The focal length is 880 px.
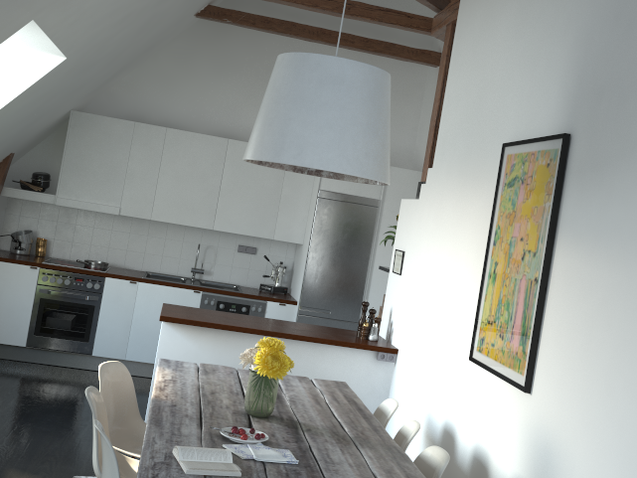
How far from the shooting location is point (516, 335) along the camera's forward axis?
4142 millimetres

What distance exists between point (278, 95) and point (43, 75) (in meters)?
3.15

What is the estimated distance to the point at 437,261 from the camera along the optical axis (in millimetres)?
5680

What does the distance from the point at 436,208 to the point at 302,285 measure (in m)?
2.87

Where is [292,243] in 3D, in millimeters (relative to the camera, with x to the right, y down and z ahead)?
(-267, 50, 9246)

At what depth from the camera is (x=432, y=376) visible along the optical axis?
541 centimetres

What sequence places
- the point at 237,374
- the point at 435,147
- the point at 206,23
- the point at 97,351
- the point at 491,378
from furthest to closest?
the point at 206,23
the point at 97,351
the point at 435,147
the point at 237,374
the point at 491,378

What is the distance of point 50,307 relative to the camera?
821 centimetres

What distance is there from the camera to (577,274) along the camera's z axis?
3650 millimetres

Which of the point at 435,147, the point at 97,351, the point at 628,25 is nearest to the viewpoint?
the point at 628,25

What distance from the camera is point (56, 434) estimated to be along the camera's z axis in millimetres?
6133

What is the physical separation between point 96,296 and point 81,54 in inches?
98.6

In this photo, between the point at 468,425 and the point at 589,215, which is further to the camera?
the point at 468,425

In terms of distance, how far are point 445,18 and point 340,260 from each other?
9.41 feet

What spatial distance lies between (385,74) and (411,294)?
2.50 meters

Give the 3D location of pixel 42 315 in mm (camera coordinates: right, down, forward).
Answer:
(-2511, 692, 8198)

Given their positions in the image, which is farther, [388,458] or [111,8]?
[111,8]

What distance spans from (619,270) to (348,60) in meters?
1.47

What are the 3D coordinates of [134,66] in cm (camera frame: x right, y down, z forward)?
(-182, -171, 876)

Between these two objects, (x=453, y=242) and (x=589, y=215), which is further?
(x=453, y=242)

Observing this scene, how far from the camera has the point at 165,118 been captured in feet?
29.5

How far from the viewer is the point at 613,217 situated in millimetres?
3412

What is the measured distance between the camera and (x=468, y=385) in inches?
187
